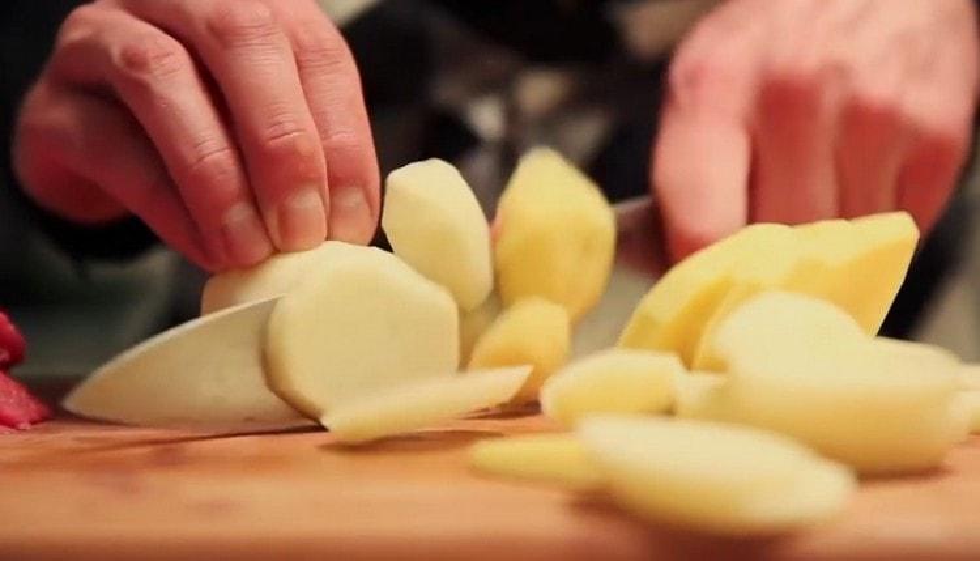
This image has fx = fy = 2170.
What is the length of the potato near (x=714, y=474) at its widest or tallest, whichever is longer? In centimetres, please. Number only. -> 6.3
